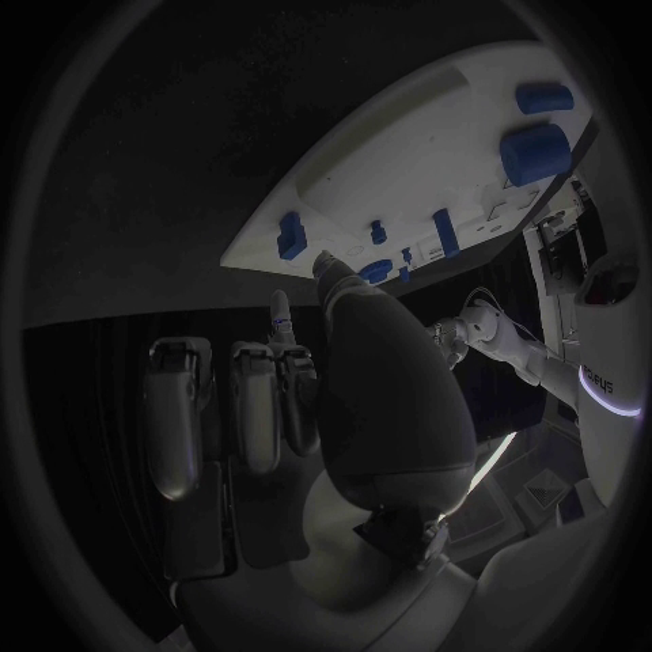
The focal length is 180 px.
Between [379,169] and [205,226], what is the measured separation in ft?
0.434

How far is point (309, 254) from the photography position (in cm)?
21.0

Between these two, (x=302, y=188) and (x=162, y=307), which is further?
(x=162, y=307)

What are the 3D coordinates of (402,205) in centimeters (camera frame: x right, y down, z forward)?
(6.7, -8.0, 13.0)

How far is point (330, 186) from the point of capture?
0.321 ft

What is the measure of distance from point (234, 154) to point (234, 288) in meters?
0.189

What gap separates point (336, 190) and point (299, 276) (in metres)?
0.181

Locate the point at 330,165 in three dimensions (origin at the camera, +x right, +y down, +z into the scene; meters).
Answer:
(0.005, -0.072, 0.087)

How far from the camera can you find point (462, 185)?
0.358ft

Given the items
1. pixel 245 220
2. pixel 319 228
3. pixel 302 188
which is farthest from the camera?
pixel 319 228

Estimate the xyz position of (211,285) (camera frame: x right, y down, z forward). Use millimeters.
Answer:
(-148, -43, 215)

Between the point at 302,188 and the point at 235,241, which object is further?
the point at 235,241

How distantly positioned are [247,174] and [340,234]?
0.360 feet

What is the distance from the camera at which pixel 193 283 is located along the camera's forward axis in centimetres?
19.0

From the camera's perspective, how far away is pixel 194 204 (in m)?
0.098

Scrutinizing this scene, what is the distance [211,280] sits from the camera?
0.202 metres

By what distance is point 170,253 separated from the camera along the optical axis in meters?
0.128

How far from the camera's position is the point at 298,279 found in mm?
284

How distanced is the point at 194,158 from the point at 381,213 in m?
0.137

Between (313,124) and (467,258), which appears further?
(467,258)

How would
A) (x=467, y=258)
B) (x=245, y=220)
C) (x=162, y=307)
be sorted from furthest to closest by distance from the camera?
1. (x=467, y=258)
2. (x=162, y=307)
3. (x=245, y=220)

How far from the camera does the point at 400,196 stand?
0.118 metres

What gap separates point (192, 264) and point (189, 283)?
0.042 metres
